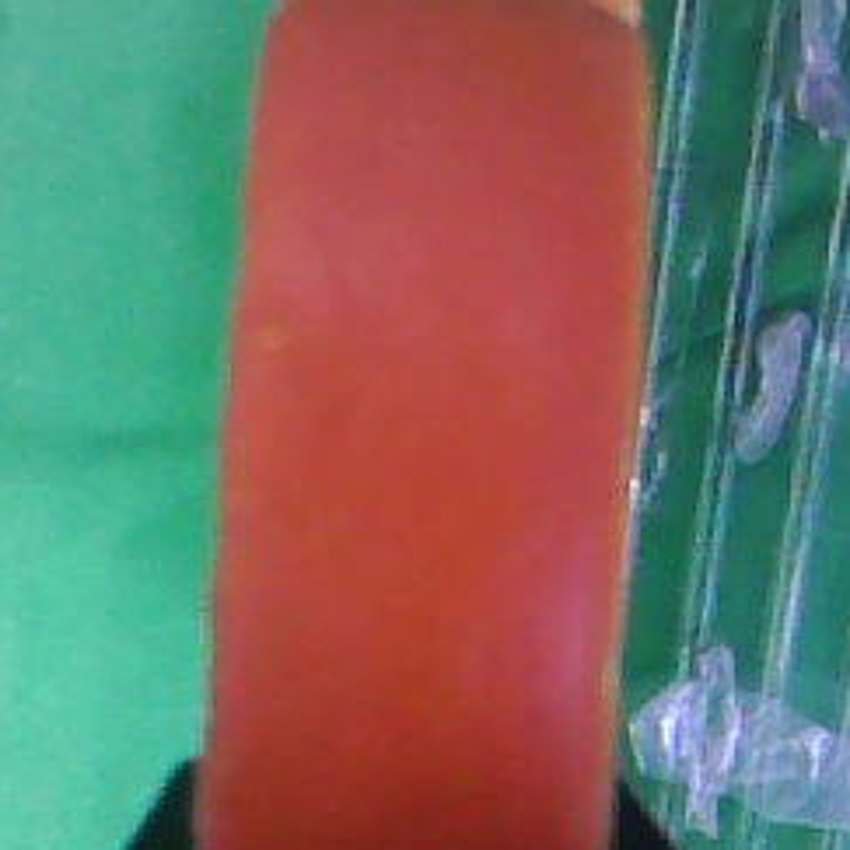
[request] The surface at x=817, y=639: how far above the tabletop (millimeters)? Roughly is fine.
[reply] Roughly 0mm
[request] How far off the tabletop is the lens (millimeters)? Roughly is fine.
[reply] Roughly 208mm
